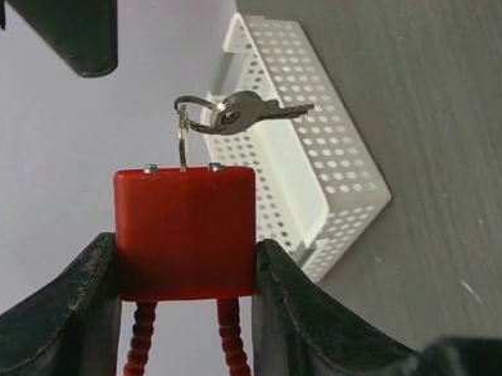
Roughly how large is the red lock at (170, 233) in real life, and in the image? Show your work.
True span ≈ 3.2 cm
Endpoints: (115, 235), (254, 230)
Apparent span = √((254 − 115)² + (235 − 230)²) = 139 px
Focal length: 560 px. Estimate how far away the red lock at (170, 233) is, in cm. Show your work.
Distance from the camera = focal length × true span ÷ apparent span = 560 × 3.2 ÷ 139 = 12.9 cm
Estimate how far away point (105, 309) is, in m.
0.110
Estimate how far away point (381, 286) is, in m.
0.576
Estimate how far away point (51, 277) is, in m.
0.714
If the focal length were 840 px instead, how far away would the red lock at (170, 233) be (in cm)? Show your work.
Distance from the camera = focal length × true span ÷ apparent span = 840 × 3.2 ÷ 139 = 19.3 cm
